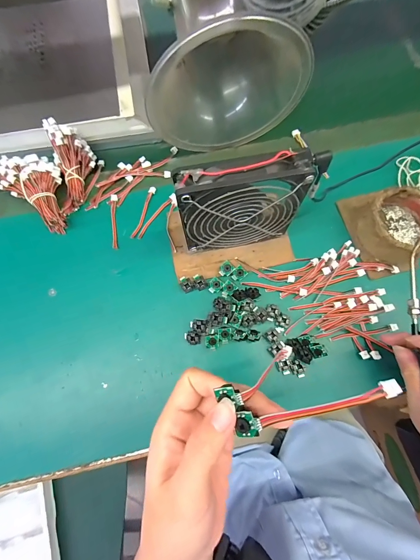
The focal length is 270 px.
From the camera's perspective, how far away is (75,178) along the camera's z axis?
34.5 centimetres

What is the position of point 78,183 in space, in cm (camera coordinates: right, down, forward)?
(-16.8, -12.2, 34.5)

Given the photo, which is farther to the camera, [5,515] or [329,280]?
[5,515]

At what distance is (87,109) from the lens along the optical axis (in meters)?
0.46

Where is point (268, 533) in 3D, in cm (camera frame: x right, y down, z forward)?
(5.6, 24.2, 25.3)

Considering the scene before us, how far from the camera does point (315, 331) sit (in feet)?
0.99

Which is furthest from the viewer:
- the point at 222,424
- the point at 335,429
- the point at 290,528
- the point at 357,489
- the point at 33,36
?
the point at 33,36

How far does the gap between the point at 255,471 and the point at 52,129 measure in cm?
52.0

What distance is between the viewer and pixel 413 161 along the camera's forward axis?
1.183 feet

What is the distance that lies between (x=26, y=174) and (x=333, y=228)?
38.6cm

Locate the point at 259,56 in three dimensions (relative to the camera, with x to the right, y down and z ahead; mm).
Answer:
(55, -248, 302)

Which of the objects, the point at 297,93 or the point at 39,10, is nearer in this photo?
the point at 297,93

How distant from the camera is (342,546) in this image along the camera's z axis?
212 millimetres

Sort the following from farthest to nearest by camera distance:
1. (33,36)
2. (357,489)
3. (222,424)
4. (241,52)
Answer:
(33,36), (357,489), (241,52), (222,424)

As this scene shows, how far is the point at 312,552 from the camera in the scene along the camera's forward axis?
8.13 inches

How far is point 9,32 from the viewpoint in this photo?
0.45 m

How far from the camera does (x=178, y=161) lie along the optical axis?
1.230 feet

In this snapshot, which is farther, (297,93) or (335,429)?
(335,429)

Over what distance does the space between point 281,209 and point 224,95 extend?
170mm

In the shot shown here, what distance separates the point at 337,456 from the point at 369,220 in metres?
0.34

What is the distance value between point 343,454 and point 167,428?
356mm

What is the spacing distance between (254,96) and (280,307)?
0.26 metres

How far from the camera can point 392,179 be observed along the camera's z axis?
359 mm
